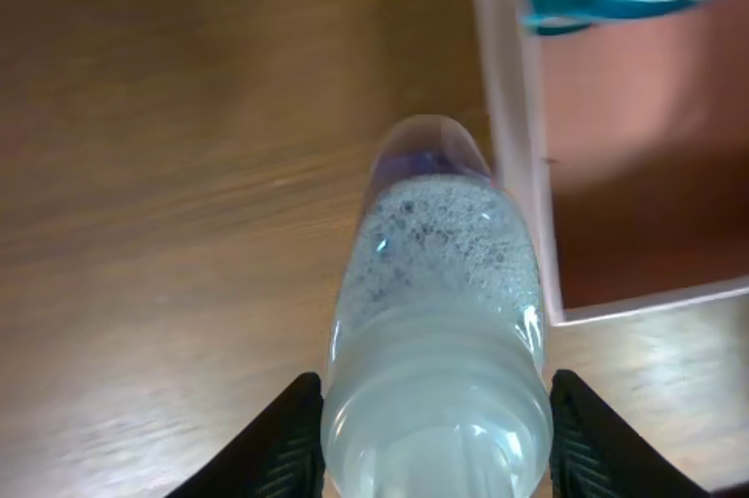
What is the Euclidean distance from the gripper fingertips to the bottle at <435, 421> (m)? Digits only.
0.018

